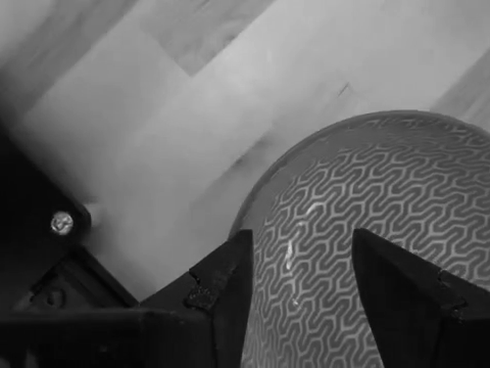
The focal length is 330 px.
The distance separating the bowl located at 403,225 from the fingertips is 5.8 cm.
